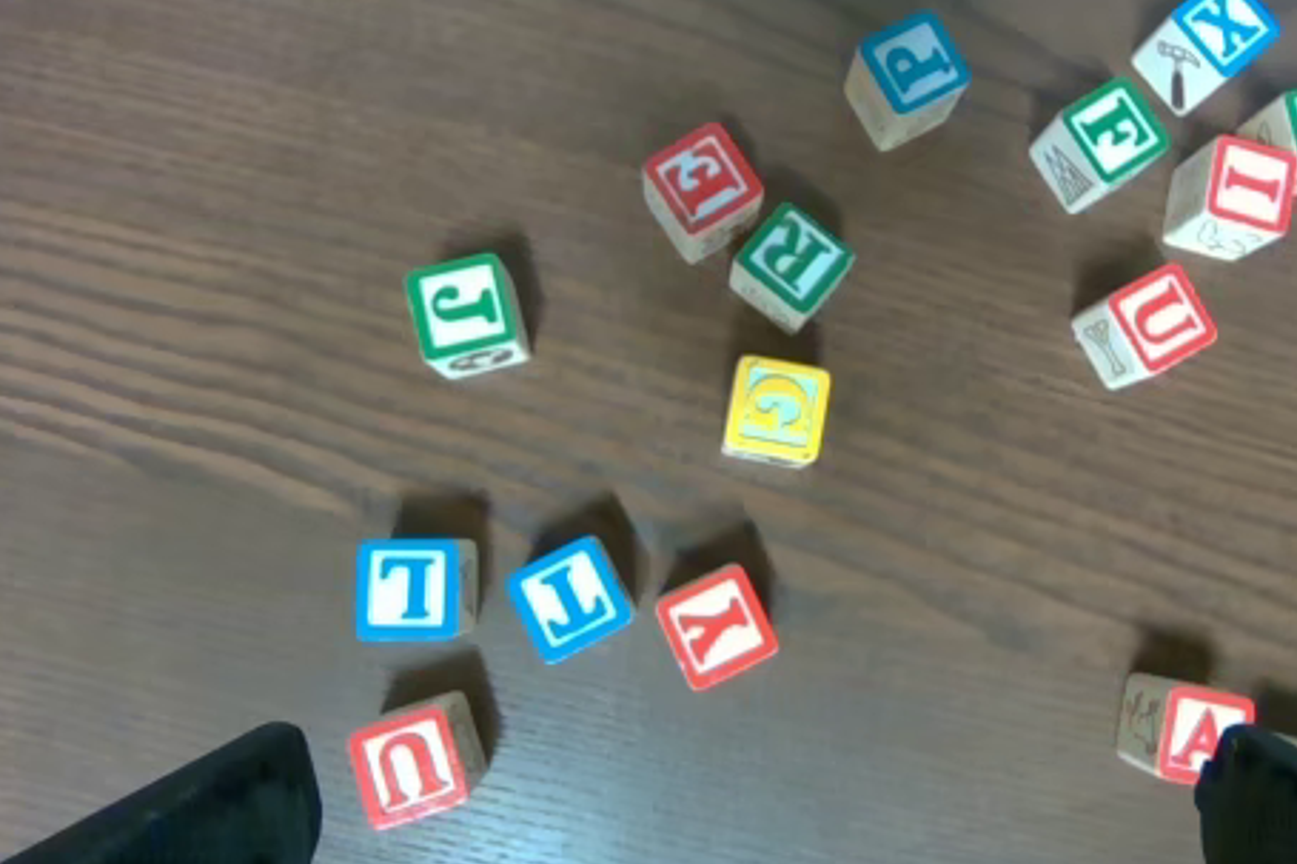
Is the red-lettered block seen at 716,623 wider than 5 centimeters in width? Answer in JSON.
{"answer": false}
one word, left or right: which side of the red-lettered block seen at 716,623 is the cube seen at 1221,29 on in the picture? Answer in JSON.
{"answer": "right"}
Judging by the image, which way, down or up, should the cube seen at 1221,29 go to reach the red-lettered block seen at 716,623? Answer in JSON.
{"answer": "down"}
